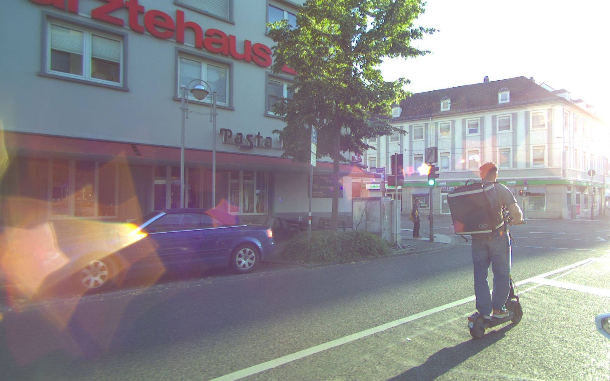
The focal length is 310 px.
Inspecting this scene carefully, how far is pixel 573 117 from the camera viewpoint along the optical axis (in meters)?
34.0

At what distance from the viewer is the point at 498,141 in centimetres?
3340

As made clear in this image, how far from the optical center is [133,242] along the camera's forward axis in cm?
551

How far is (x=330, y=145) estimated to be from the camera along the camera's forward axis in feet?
36.0

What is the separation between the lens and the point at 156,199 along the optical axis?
55.4 feet

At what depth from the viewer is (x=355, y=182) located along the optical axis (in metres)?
40.1

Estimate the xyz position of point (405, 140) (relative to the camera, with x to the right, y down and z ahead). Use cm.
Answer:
(1207, -615, 3838)

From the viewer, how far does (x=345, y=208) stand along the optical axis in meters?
14.7

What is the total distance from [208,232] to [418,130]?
1419 inches

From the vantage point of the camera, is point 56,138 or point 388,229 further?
point 388,229

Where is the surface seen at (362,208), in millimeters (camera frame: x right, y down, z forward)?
(1924, 527, 10945)

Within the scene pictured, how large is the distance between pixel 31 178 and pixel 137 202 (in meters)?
2.54

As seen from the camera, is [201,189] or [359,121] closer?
[359,121]

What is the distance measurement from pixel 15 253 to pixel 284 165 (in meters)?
7.41

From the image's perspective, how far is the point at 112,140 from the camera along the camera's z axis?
9.15 metres

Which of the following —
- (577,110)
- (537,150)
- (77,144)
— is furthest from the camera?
(577,110)

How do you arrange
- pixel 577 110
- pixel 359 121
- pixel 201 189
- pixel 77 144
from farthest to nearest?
pixel 577 110, pixel 201 189, pixel 359 121, pixel 77 144

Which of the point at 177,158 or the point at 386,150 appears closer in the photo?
the point at 177,158

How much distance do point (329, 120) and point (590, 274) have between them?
24.3 feet

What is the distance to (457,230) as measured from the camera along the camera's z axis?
11.0 feet

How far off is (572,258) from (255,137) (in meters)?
10.3

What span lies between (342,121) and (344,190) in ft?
14.7

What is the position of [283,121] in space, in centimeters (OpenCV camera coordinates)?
(-96, -279, 1279)
